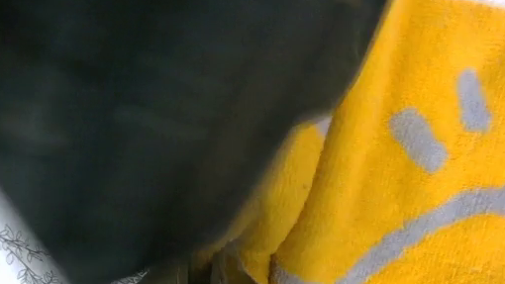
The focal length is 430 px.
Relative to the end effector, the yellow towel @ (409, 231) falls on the right.
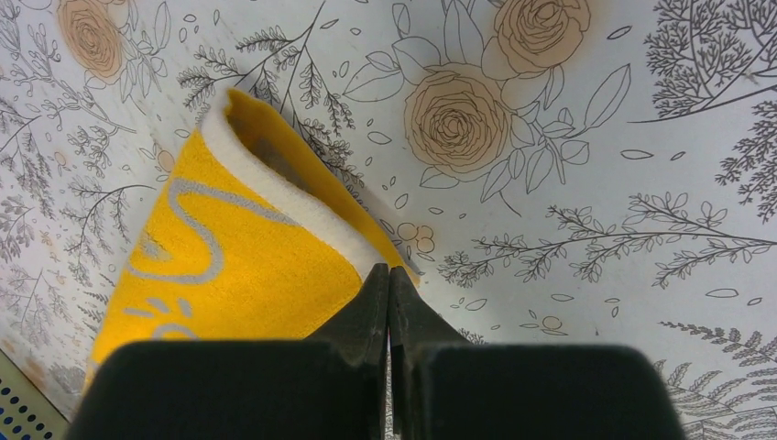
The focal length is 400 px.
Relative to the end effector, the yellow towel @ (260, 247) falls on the left.
